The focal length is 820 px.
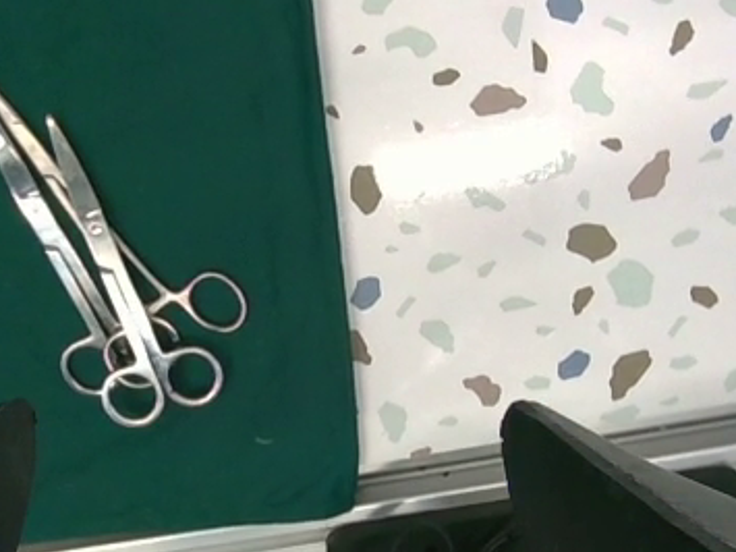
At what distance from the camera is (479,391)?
0.376 meters

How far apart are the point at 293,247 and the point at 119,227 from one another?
0.073 m

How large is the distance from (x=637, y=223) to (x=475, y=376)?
3.71 inches

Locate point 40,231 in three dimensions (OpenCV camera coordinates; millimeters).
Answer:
(-136, -19, 327)

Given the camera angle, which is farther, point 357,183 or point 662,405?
point 662,405

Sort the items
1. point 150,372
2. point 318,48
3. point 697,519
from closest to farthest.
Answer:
point 697,519
point 318,48
point 150,372

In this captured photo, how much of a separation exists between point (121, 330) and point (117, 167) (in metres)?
0.071

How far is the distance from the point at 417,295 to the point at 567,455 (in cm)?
23.8

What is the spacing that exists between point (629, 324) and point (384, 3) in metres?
0.174

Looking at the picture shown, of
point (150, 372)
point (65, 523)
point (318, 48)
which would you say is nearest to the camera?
point (318, 48)

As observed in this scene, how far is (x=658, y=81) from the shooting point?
0.336 m

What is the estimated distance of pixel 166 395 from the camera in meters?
0.357

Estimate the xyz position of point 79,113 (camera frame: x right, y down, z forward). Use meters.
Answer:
(-0.114, -0.064, 0.316)

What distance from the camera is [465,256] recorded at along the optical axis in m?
0.354

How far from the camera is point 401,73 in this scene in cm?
32.5

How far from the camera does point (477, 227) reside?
0.350 metres

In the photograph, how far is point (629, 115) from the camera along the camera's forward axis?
0.340m

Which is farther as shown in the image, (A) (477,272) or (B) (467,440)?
(B) (467,440)

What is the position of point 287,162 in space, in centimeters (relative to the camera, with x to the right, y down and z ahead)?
(-3.3, -4.5, 33.0)

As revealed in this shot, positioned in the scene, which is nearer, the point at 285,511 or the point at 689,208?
the point at 689,208

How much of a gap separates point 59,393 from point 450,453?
0.184 meters

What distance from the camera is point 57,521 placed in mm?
376

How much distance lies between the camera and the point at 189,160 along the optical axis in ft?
1.070
